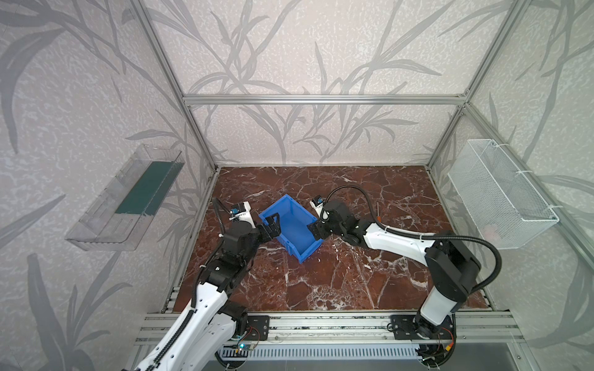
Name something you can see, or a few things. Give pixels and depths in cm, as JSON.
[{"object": "aluminium frame horizontal bar", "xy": [445, 99], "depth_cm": 95.6}]
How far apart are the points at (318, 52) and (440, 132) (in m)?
0.707
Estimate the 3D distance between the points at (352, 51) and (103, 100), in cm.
80.1
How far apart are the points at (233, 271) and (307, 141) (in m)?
0.771
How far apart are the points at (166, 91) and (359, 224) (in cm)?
88.3
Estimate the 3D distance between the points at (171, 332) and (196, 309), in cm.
5.4
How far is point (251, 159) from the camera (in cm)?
125.2
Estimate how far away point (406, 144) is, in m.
1.189
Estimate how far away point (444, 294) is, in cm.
49.8
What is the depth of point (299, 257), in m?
0.842
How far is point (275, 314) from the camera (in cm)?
79.4
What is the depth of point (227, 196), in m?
1.108
